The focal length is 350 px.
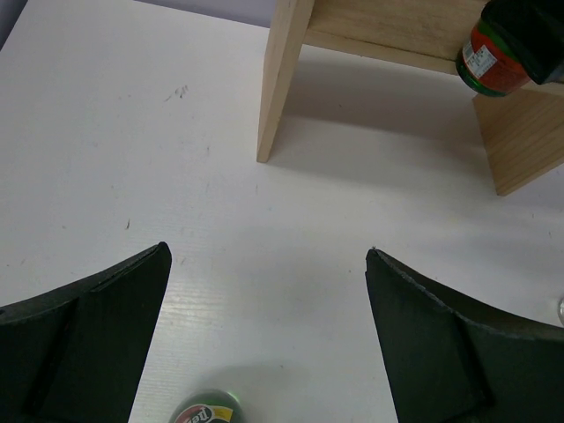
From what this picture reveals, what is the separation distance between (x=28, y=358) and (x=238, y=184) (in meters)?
0.40

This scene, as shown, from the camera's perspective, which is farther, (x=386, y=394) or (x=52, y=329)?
(x=386, y=394)

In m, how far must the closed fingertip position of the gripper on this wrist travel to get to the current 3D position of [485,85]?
0.26

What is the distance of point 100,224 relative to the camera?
404mm

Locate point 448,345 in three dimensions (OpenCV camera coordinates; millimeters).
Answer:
(37, 29, 76)

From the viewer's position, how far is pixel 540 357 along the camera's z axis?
0.05 m

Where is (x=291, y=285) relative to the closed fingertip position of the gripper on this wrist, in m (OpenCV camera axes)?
(0.019, 0.069, 0.270)

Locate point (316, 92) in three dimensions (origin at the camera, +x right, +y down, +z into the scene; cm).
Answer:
(5.8, -19.5, 55.3)

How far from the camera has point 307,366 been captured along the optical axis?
1.265 ft

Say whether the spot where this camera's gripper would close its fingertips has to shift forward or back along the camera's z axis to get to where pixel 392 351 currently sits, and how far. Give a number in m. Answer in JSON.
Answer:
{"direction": "back", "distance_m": 0.036}

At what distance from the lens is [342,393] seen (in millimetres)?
381

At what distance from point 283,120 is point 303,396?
0.37 metres

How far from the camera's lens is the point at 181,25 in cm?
55.6

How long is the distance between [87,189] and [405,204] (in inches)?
16.73

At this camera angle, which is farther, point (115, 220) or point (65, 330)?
point (115, 220)

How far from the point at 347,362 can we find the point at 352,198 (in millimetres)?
214

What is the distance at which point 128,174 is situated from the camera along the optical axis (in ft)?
1.43

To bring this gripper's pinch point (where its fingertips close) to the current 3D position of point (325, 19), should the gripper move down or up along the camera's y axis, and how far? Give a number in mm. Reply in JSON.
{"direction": "up", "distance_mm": 188}

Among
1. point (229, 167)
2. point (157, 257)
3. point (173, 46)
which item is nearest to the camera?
point (157, 257)

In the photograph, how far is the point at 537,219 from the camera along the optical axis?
53.7 cm

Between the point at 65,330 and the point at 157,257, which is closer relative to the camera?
the point at 65,330

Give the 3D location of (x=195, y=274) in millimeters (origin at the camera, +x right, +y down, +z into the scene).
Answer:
(-100, 71, 402)

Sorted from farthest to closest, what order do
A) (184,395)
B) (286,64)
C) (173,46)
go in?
(173,46) > (184,395) > (286,64)

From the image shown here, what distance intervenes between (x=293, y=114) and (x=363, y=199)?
0.17 m

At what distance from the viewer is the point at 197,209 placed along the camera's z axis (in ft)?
1.43

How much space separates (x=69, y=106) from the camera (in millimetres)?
458

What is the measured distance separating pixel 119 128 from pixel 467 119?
1.846 ft
